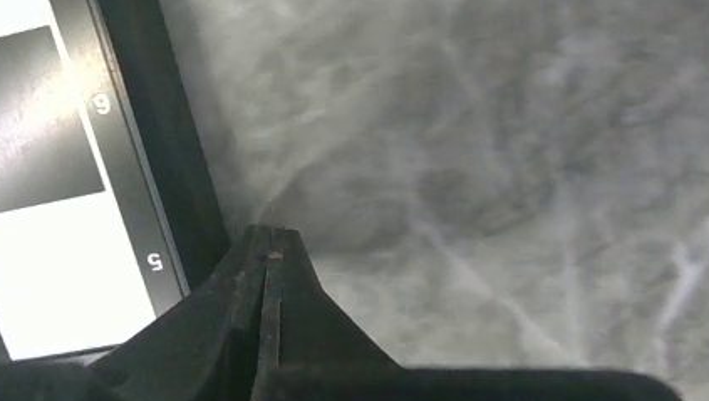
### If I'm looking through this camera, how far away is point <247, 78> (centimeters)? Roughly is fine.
14

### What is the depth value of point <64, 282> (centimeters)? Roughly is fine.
15

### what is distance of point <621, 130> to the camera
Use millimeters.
143

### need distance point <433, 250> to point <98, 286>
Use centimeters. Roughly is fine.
7

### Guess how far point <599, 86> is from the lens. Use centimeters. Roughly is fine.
14

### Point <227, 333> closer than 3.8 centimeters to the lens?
No.

